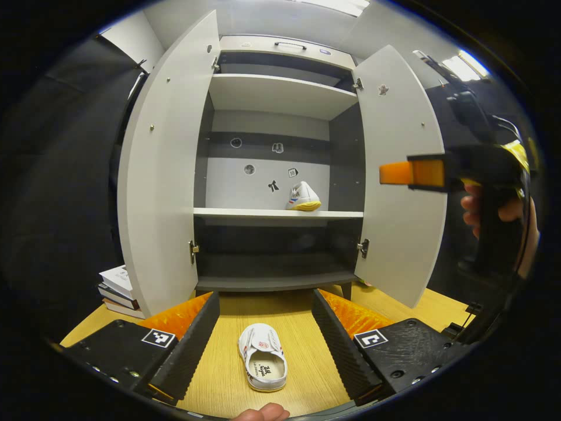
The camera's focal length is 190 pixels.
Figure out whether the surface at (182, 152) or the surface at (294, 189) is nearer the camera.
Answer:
The surface at (182, 152).
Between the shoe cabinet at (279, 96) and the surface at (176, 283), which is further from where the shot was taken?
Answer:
The shoe cabinet at (279, 96).
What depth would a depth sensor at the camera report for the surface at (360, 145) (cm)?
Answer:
Approx. 49.0 cm.
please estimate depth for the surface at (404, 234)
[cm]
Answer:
Approx. 33.5 cm.
